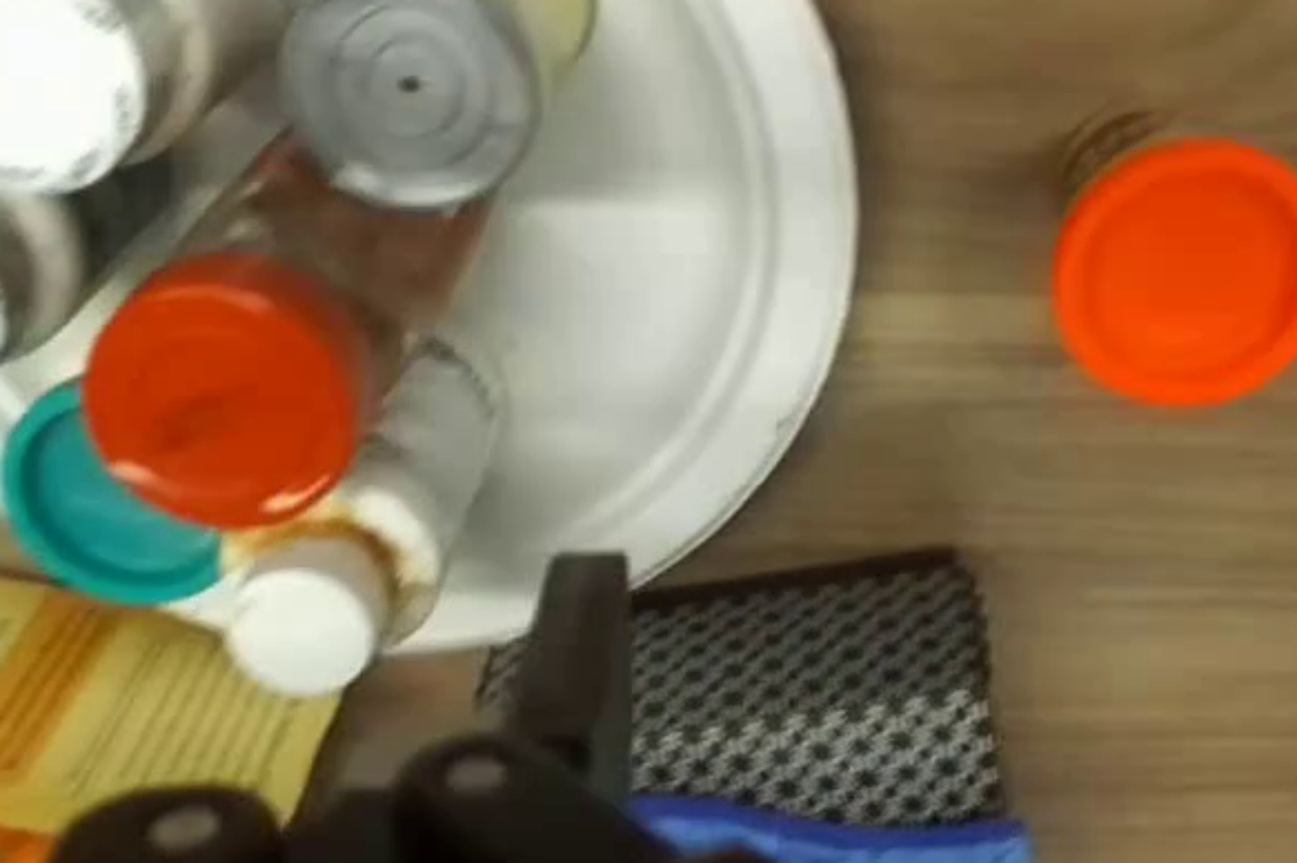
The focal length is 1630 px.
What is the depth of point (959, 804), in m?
0.346
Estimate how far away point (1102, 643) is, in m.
0.402
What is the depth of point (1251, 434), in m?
0.375
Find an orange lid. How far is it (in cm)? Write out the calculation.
Pixel: (1198, 274)
Opposite edges: (1172, 406), (1216, 138)
Size in pixels = √((1216 − 1172)² + (406 − 138)²) = 272 px
Real size ≈ 5.2 cm
Distance from the camera = focal length × real size / size in pixels = 1630 × 5.2 / 272 = 31.2 cm
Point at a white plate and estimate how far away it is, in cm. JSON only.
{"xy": [690, 245], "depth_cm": 35.5}
